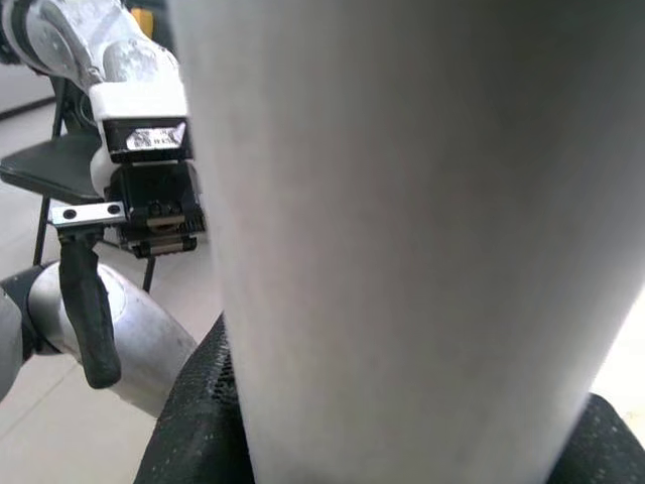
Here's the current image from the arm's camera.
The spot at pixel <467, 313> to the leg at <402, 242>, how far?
Approx. 12mm

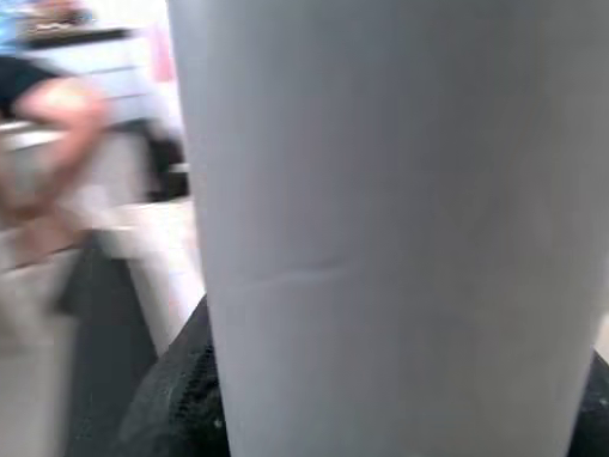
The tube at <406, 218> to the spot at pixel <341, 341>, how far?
Approx. 16mm

